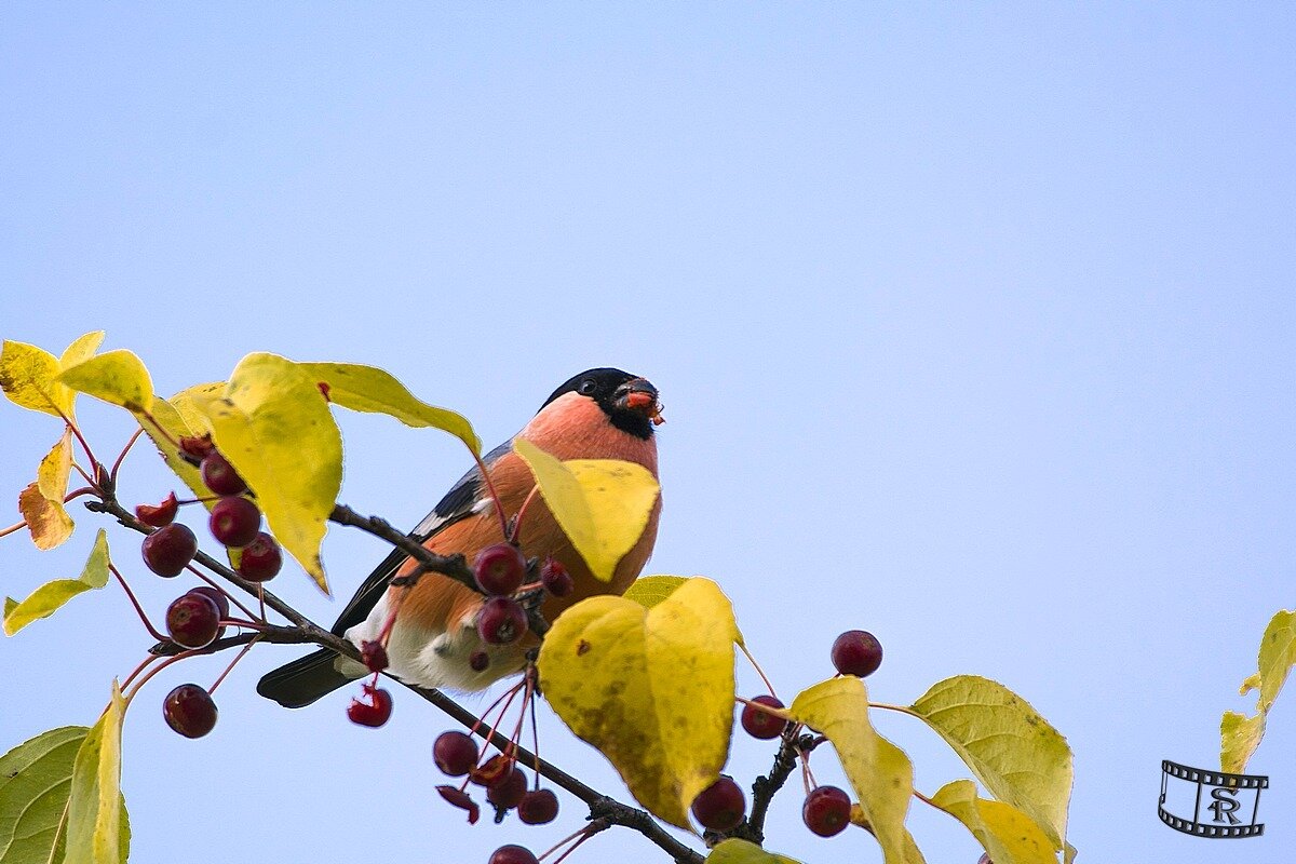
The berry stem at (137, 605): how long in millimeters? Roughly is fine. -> 23 mm.
